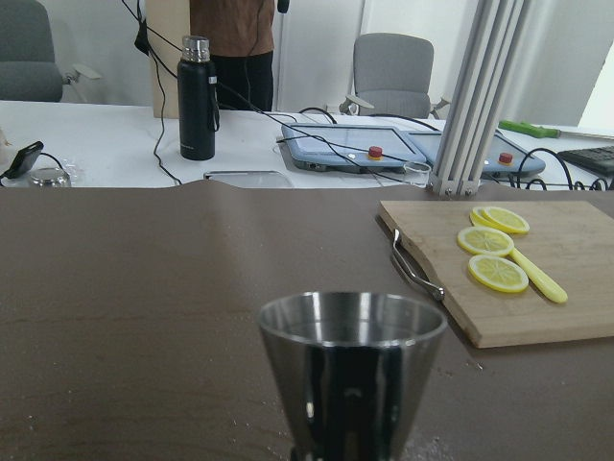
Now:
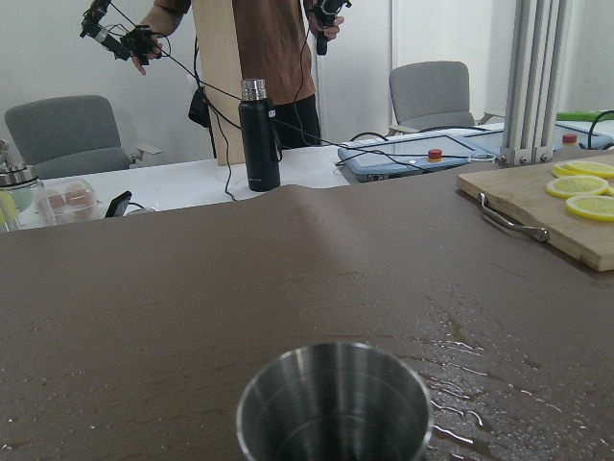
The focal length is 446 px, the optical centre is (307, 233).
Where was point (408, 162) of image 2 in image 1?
[347, 156]
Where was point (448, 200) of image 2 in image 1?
[365, 227]
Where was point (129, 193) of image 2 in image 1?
[40, 144]
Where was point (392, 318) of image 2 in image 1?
[268, 378]
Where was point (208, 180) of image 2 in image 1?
[138, 134]
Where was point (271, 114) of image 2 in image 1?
[211, 81]
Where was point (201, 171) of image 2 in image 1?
[133, 120]
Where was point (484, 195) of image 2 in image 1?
[398, 232]
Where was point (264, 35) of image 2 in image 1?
out of view
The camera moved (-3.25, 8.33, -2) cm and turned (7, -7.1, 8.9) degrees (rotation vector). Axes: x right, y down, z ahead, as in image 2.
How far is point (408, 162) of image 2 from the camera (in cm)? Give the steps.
Match in image 1: (347, 156)
Lens distortion: small
With the camera's turn undone = (347, 156) rotated by (-7, 7.1, -8.9) degrees = (394, 201)
Shift in y = 201 − 162 = 39 px
Pixels from centre = 201 − 233 = -32 px
Depth = (focal length × move down − pixels from centre × move ahead) ÷ shift = (446 × 8.33 − (-32) × (-2)) ÷ 39 = (3715.18 − 64) ÷ 39 = 3651.18 ÷ 39 = 93.6 cm
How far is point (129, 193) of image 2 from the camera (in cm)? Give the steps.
Match in image 1: (40, 144)
Lens distortion: small
With the camera's turn undone = (40, 144) rotated by (-7, 7.1, -8.9) degrees = (107, 238)
Shift in y = 238 − 193 = 45 px
Pixels from centre = 238 − 233 = 5 px
Depth = (focal length × move down − pixels from centre × move ahead) ÷ shift = (446 × 8.33 − 5 × (-2)) ÷ 45 = (3715.18 − (-10)) ÷ 45 = 3725.18 ÷ 45 = 82.8 cm
